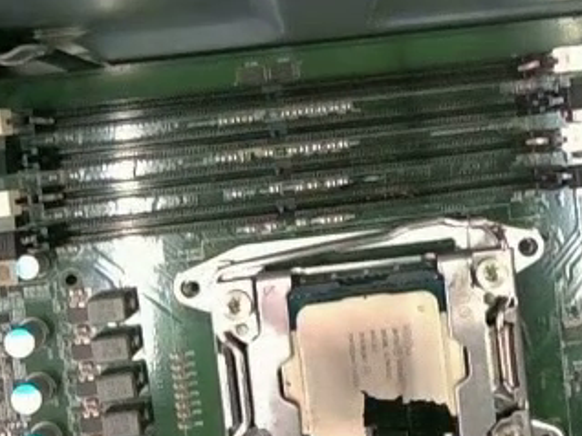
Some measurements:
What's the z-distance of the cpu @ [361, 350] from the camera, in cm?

19.9 cm

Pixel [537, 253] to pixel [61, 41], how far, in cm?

14.0 cm

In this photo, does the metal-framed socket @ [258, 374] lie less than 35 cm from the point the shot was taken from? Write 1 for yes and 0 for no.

1

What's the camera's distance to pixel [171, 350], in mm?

210 mm

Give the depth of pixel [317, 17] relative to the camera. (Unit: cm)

17.1 cm

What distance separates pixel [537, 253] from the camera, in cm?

20.2 cm

